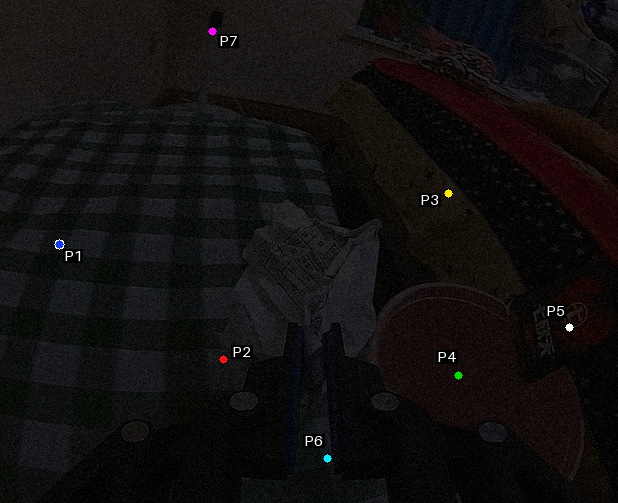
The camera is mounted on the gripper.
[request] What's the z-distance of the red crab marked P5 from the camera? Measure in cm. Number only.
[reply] 17.0
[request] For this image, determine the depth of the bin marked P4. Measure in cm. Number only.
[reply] 40.1
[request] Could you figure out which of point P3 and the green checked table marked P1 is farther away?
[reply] point P3
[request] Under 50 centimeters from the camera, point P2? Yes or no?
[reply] Yes.
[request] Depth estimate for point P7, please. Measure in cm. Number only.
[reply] 106.3
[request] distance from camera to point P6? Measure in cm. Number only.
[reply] 17.7
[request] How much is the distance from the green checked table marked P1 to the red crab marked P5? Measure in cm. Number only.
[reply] 38.7
